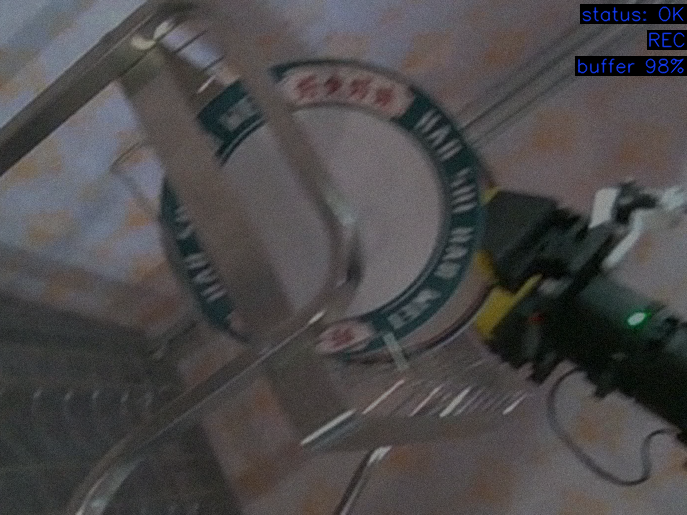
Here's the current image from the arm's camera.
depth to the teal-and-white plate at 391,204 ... 436 mm
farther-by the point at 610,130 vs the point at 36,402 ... 157 mm
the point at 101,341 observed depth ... 801 mm
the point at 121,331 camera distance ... 854 mm
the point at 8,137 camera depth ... 458 mm
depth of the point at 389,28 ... 718 mm
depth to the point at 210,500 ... 772 mm
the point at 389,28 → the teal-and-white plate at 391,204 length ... 333 mm
